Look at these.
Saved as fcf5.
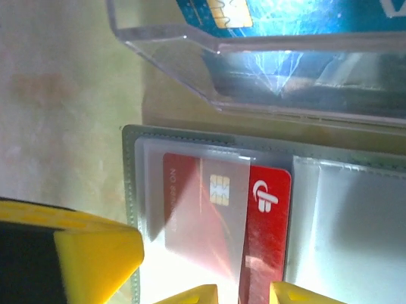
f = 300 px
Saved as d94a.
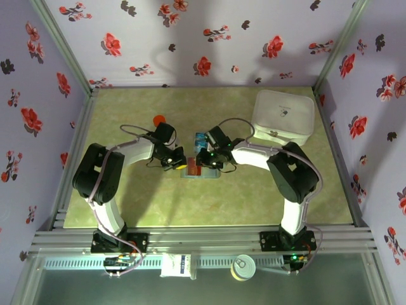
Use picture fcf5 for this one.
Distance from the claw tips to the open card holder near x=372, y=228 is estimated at 45 millimeters.
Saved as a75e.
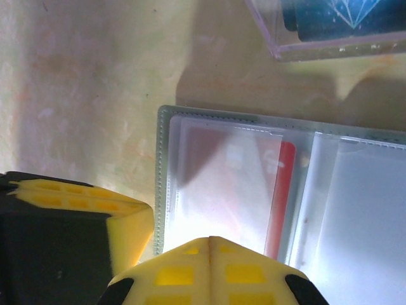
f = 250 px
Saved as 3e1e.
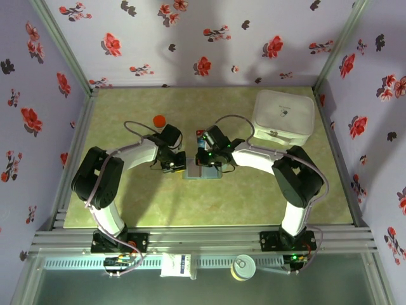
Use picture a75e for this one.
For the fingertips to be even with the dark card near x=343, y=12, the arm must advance 20 millimeters.
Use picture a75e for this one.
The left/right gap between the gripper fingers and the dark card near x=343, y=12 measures 42 millimeters to the right.
